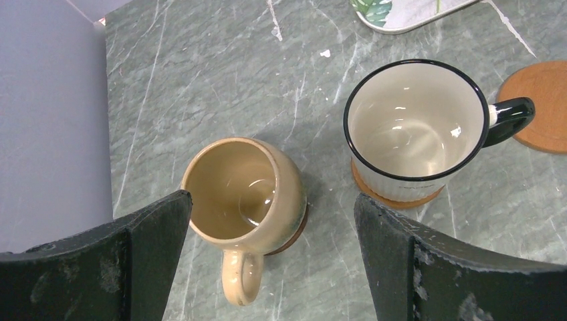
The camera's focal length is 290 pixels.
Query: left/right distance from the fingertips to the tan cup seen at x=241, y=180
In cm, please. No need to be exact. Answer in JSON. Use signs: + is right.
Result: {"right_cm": -4}
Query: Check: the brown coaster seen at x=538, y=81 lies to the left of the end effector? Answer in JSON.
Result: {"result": false}
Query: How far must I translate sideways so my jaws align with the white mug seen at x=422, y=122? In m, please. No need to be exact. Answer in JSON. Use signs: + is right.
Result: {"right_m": 0.13}
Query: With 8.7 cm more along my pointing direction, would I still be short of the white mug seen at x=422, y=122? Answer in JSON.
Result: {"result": true}
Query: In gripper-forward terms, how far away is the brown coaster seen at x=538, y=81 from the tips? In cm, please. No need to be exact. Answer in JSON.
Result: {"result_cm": 15}
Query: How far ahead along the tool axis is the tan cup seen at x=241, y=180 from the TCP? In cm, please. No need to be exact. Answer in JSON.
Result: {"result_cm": 9}
